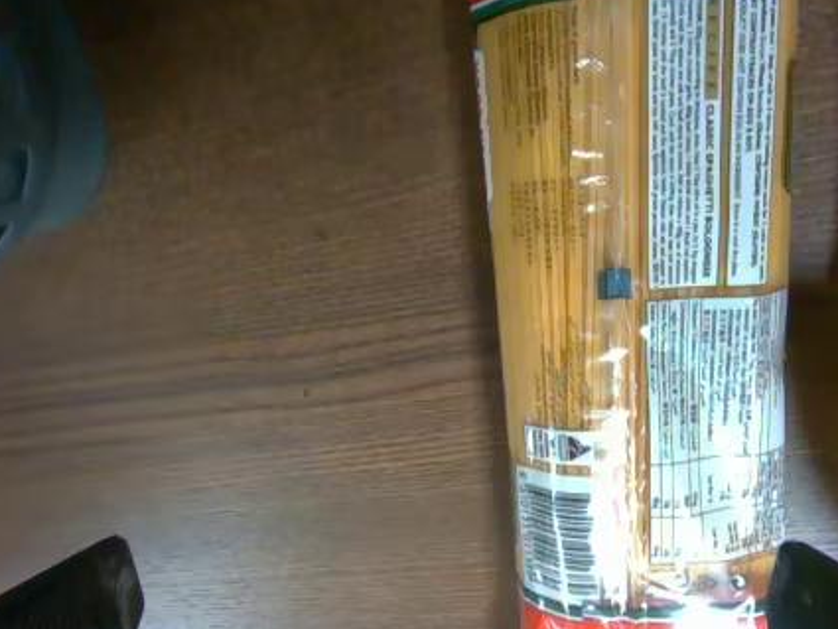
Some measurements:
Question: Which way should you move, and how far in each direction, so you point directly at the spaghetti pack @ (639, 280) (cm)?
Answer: right: 5.0 centimeters / up: 1.2 centimeters

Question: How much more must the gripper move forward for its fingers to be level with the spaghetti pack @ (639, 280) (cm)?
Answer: about 9.4 centimeters

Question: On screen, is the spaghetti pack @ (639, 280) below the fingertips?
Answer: no

